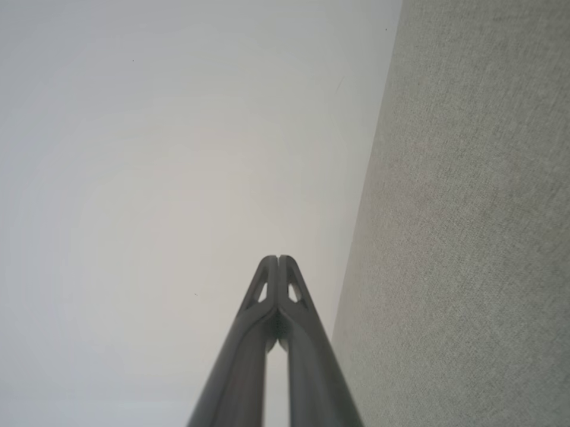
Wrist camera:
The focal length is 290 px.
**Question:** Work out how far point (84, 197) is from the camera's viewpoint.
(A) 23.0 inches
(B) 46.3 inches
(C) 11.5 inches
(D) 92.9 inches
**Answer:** (A)

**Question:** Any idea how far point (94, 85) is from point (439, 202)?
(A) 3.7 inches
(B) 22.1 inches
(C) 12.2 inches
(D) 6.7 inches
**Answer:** (B)

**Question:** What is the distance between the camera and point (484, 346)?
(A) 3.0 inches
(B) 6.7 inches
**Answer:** (B)

